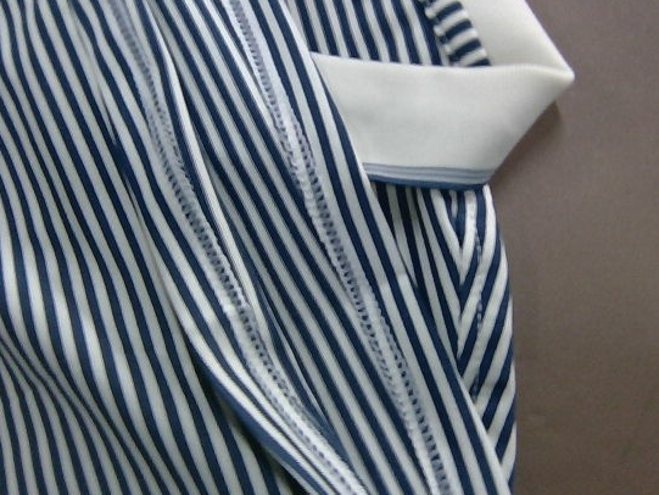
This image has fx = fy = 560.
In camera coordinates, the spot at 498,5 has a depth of 172 millimeters.
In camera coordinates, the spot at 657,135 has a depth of 165 millimeters.
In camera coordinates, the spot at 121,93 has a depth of 184 millimeters.
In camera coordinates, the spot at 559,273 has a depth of 162 millimeters.
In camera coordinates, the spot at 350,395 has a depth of 160 millimeters.
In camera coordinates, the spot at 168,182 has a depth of 174 millimeters.
